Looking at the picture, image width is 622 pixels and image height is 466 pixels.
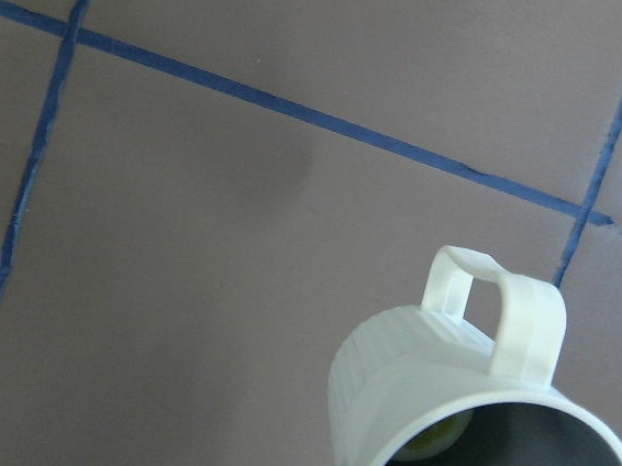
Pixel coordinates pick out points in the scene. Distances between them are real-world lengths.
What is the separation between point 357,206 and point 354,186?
0.049 ft

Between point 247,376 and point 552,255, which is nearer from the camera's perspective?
point 247,376

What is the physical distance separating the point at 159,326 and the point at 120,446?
0.095m

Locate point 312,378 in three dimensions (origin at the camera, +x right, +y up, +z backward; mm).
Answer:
(1, -112, -392)

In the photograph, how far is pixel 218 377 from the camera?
1.246ft

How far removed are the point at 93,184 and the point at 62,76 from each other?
0.072m

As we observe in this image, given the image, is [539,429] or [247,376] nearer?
[539,429]

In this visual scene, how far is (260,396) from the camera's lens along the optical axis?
388 millimetres

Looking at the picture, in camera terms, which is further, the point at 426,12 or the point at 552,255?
the point at 552,255

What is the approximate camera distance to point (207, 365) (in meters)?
0.377

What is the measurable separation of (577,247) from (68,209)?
38.7 cm

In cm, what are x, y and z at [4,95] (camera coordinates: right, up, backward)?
(-19.7, 8.9, -32.9)

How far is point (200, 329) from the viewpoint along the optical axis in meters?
0.372

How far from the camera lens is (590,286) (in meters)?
0.421

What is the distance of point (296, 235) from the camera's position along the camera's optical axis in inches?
14.72

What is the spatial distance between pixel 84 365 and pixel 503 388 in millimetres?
315

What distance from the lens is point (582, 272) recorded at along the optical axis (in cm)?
41.8

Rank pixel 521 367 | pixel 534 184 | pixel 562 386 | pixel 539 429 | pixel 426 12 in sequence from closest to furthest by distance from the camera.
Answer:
pixel 521 367 → pixel 539 429 → pixel 426 12 → pixel 534 184 → pixel 562 386

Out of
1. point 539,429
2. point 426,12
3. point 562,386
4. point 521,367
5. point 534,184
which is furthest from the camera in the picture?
point 562,386

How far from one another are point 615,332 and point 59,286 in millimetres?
441

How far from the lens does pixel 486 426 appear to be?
19.5cm

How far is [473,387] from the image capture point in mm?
138

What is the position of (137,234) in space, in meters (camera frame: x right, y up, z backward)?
(-0.120, -0.001, -0.355)
